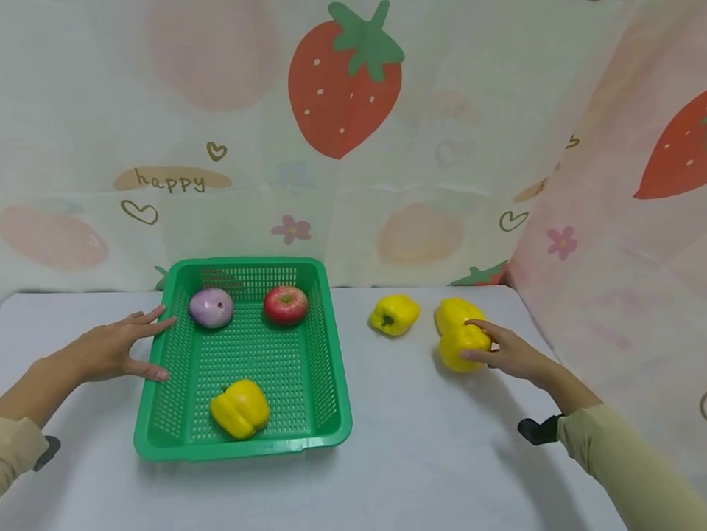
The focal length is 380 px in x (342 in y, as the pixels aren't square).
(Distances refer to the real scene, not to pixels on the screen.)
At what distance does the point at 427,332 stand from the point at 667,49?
56.5cm

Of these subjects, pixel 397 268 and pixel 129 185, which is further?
pixel 397 268

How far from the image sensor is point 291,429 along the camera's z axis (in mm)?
563

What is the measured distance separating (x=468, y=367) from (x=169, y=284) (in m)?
0.512

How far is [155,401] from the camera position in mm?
472

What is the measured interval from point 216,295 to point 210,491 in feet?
1.053

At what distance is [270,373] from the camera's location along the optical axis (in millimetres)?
621

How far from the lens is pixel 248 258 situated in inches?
26.32

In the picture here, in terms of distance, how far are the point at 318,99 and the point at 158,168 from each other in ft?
0.769

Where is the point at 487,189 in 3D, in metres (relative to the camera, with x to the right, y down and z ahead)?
(0.210, -0.133, 0.621)

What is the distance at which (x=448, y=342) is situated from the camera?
0.650 m

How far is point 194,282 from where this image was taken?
25.54 inches

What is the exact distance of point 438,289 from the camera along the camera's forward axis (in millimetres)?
847

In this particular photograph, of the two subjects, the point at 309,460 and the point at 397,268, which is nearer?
the point at 309,460

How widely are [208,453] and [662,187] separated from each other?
2.319 ft

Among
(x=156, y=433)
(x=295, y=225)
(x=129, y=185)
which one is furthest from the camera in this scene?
(x=295, y=225)

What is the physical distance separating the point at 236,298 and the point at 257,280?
58 millimetres

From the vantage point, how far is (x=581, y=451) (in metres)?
0.464

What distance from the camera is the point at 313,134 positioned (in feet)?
1.636

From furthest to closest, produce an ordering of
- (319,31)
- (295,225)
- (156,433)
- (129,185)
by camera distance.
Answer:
(295,225)
(129,185)
(156,433)
(319,31)

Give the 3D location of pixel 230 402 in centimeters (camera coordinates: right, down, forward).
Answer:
(-16.9, 21.0, 50.7)

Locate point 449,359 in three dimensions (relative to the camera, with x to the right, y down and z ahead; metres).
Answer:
(0.157, 0.174, 0.649)

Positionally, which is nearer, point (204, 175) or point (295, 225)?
point (204, 175)
